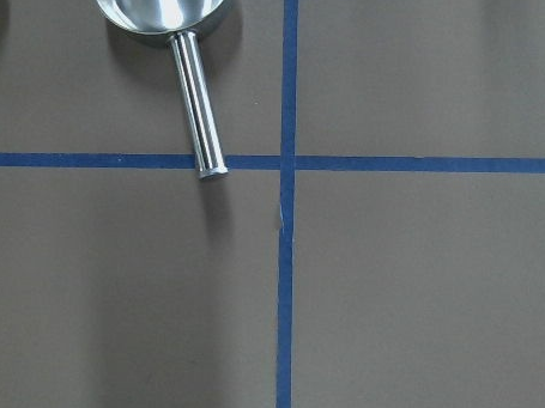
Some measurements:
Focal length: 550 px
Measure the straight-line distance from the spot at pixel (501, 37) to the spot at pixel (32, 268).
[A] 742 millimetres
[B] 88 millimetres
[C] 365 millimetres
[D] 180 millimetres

C

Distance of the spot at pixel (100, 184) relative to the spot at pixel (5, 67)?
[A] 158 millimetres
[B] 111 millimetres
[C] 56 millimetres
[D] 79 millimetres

B

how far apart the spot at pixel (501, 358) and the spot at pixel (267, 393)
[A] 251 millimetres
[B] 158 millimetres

B

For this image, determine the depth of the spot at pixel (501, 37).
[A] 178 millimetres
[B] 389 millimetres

B

